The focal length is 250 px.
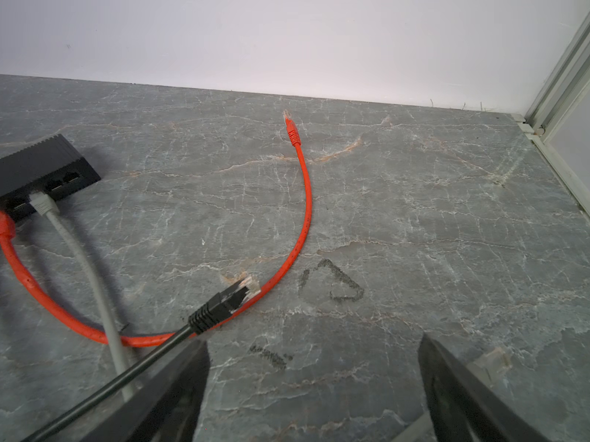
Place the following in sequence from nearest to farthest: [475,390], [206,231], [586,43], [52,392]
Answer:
[475,390] → [52,392] → [206,231] → [586,43]

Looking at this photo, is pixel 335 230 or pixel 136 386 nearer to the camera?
pixel 136 386

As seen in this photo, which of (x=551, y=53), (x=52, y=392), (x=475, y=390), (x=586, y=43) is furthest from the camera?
(x=551, y=53)

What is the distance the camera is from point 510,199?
233mm

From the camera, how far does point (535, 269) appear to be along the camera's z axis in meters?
0.186

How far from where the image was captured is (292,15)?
1.125 feet

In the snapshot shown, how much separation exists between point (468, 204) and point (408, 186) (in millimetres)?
58

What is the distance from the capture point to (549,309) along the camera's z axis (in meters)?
0.167

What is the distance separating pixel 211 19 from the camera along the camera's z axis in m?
0.370

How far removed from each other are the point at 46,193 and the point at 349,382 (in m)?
0.308

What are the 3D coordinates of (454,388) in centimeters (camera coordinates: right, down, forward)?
(4.5, 4.4, 6.8)

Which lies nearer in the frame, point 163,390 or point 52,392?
point 163,390

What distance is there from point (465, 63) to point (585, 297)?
31.7 cm

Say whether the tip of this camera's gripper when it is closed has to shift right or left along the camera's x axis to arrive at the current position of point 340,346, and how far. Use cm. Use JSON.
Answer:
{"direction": "right", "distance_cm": 2.4}

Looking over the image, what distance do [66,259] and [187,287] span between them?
109mm

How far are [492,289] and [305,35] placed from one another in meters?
0.376

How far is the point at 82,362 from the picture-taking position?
0.560ft

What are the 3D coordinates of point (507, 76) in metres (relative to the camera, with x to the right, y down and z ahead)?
(0.313, -0.200, 0.335)

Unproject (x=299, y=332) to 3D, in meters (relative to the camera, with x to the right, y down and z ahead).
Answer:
(0.004, 0.070, 0.171)

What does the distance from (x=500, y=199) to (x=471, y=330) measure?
142 mm

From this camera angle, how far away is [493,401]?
0.061 m

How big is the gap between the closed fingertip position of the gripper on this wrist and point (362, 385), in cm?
7.8

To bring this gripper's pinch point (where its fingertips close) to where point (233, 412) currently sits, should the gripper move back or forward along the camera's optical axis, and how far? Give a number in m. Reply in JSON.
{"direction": "forward", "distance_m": 0.052}

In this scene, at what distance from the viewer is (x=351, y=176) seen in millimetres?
266

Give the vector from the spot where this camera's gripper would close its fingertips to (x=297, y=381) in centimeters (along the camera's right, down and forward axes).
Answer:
(-0.5, 4.4, 5.8)

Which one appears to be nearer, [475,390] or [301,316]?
[475,390]

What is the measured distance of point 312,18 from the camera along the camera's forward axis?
1.116 ft
